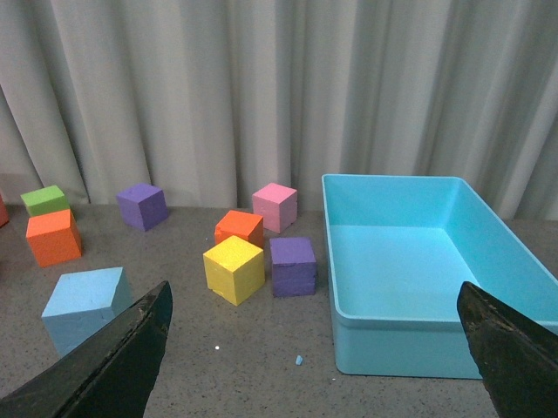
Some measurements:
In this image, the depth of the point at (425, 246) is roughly 23.3 in.
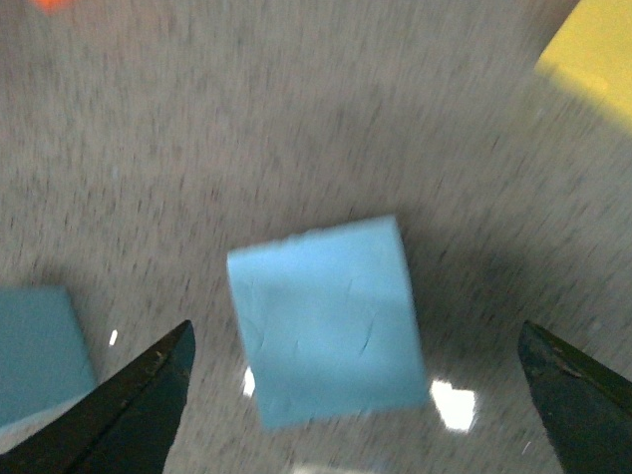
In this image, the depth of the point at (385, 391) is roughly 4.6 in.
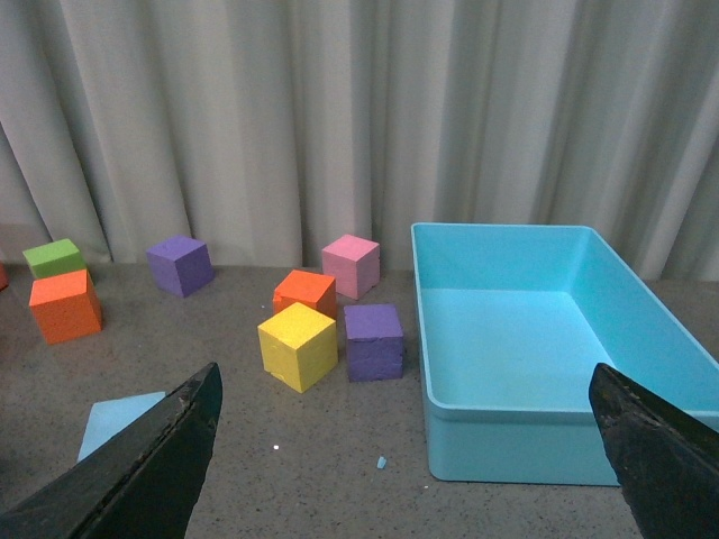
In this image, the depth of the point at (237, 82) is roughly 22.2 in.
